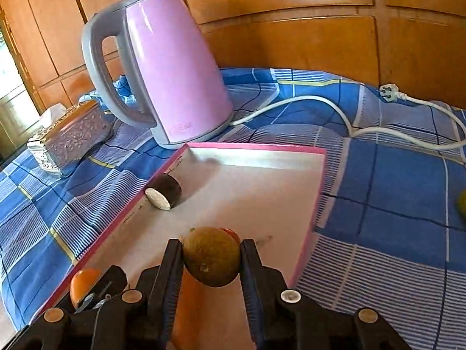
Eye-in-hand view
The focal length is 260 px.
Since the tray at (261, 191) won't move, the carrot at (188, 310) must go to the right in the image to meet it.
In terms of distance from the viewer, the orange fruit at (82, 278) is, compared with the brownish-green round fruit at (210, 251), farther.
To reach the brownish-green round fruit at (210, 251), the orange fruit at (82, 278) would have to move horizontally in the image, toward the right.
